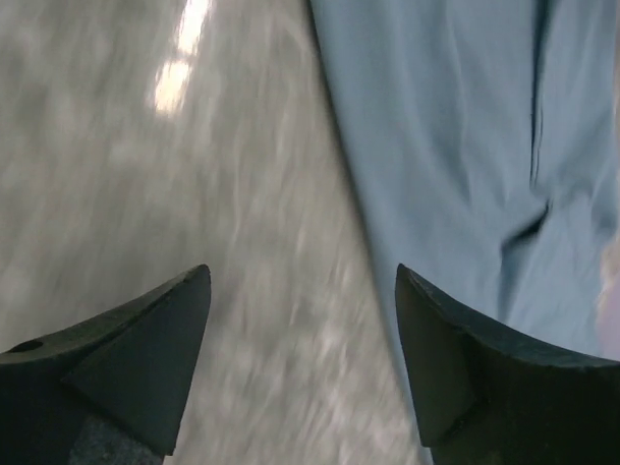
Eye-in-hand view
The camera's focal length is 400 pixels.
<question>How far into the scene is the point at (465, 263), counting from the camera?
[A] 51.8 inches [B] 12.4 inches [C] 25.4 inches [D] 6.1 inches</question>
<answer>B</answer>
<question>Which is closer: the point at (332, 38), the point at (576, 30)?
[A] the point at (576, 30) [B] the point at (332, 38)</question>
<answer>B</answer>
<question>How far does the point at (576, 30) sit from the point at (162, 14)?
[A] 23.2 inches [B] 12.7 inches</question>
<answer>B</answer>
